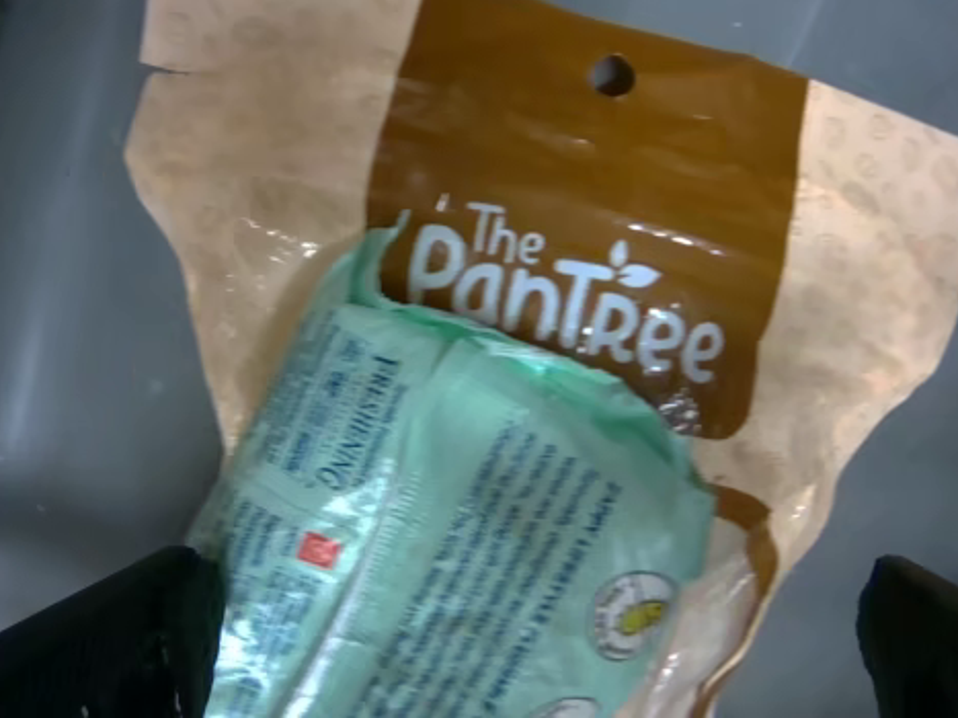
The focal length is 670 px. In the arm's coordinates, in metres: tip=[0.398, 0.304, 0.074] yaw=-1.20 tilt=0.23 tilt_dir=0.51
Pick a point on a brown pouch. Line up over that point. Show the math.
Brown pouch: at (589, 185)
Spot straight below the gripper: (535, 461)
Offset right in the picture ≈ 0.009 m
Offset up in the picture ≈ 0.057 m
Picture right, in the arm's axes = (cos(yaw), sin(yaw)) = (cos(-1.20), sin(-1.20)) = (0.362, -0.932)
Picture up, in the arm's axes = (-sin(yaw), cos(yaw)) = (0.932, 0.362)
Move = offset right * picture right + offset up * picture up = 0.009 * (0.362, -0.932) + 0.057 * (0.932, 0.362) = (0.056, 0.012) m
New position = tip + move = (0.398, 0.304) + (0.056, 0.012) = (0.454, 0.316) m
Length of the move = sqrt(0.056^2 + 0.012^2) = 0.057 m
Already lined up (within 0.02 m)? 0.057 >= 0.02, so no
